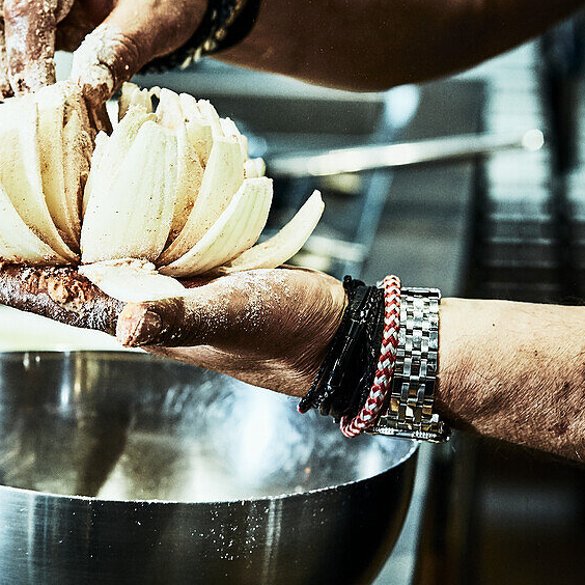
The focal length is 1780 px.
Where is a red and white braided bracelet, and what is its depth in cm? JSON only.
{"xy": [382, 363], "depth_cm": 72.9}
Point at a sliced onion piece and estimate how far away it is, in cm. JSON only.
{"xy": [24, 167], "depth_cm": 70.8}
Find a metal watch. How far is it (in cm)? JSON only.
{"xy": [414, 370], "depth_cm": 73.1}
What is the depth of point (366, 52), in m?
0.982
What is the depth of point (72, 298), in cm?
69.1
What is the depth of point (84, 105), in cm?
73.2
